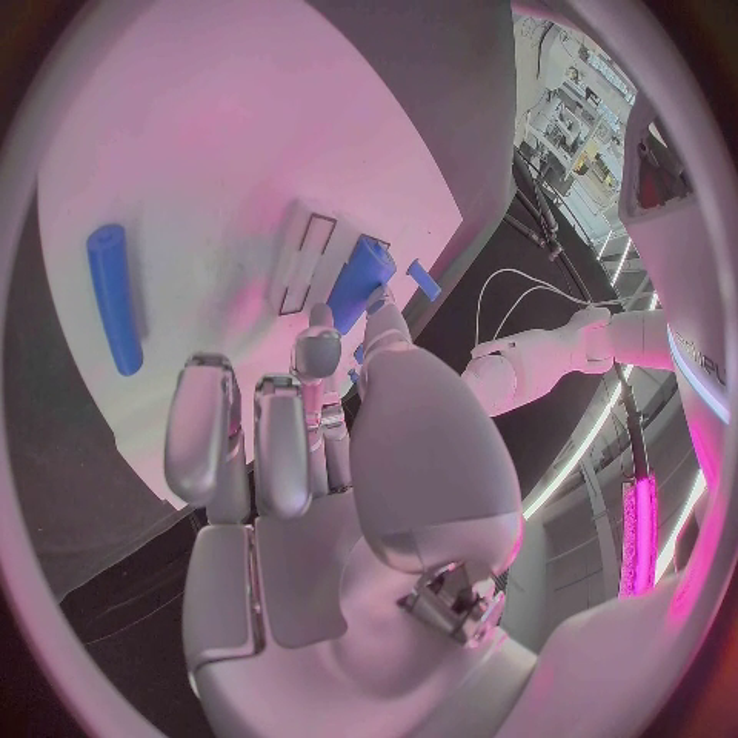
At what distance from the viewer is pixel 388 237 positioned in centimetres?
16.7

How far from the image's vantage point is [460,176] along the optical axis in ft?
0.587

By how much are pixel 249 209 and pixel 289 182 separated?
0.021 meters

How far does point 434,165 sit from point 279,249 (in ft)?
0.475

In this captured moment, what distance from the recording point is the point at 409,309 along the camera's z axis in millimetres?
393

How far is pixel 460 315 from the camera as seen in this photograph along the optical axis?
0.706 m

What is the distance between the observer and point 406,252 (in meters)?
0.210

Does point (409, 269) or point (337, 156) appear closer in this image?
point (337, 156)

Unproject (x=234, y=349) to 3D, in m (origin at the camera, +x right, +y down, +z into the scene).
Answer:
(-0.084, -0.010, 0.122)

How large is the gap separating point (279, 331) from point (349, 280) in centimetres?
6.2

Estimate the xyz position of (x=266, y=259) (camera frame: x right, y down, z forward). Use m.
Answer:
(-0.051, -0.046, 0.098)

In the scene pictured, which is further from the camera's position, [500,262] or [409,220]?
[500,262]

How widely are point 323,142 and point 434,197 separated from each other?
0.475 feet

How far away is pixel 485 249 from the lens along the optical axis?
0.584 metres

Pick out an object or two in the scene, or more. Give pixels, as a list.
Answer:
- blue cylinder [114, 297]

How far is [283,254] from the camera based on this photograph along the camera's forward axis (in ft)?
0.337

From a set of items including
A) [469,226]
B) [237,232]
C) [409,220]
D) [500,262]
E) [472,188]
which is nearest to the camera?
[237,232]

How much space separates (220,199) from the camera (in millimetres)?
60
